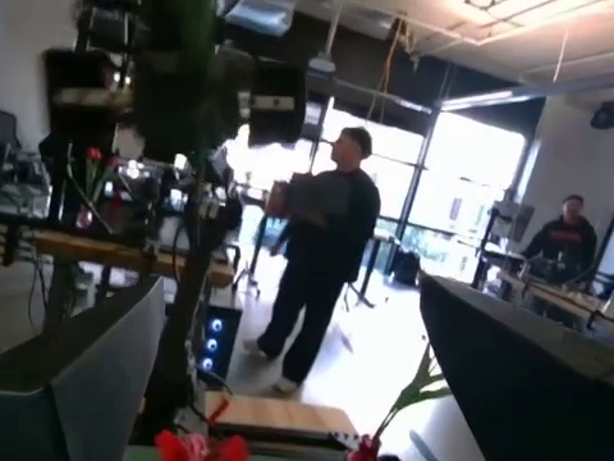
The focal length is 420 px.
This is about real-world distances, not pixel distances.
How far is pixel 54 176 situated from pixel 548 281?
3610 millimetres

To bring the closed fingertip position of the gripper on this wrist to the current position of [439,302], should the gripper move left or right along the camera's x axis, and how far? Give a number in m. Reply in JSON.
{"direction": "right", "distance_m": 0.032}

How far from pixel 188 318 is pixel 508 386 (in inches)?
24.17

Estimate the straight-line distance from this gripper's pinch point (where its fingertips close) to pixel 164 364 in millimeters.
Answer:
585

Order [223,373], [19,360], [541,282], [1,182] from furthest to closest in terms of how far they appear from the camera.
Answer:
[541,282], [223,373], [1,182], [19,360]

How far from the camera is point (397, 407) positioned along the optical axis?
63.7 centimetres

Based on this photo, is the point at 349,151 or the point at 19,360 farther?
the point at 349,151

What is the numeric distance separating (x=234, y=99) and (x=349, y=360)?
3.106 meters

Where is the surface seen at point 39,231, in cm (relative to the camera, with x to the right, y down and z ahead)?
(-108.4, 0.3, 156.9)

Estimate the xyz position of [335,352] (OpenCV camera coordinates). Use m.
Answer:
(0.211, 0.938, 3.239)

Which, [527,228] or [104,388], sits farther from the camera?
[527,228]

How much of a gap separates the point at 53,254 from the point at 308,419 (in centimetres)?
123.9

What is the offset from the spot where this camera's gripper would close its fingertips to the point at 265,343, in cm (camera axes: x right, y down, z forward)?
(-29.4, 76.8, 276.7)

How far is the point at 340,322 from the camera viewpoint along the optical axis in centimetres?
393.7

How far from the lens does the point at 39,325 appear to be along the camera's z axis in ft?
7.658

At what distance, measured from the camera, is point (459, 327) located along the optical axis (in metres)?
0.094

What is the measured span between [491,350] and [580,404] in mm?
19

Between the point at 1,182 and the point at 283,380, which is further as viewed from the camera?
the point at 283,380

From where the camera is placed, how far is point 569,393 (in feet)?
0.221

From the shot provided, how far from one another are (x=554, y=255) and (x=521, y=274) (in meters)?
0.332

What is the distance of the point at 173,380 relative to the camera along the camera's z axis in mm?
612

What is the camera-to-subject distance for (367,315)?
435.6 cm

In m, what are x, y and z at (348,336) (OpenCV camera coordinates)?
(0.348, 0.914, 3.667)

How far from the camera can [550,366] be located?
70 mm

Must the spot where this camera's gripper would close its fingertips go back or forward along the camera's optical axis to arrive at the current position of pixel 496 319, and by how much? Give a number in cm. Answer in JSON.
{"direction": "back", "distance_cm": 2.6}

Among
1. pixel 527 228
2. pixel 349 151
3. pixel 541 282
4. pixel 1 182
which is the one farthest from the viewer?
pixel 527 228

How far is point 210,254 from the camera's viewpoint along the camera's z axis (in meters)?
0.644
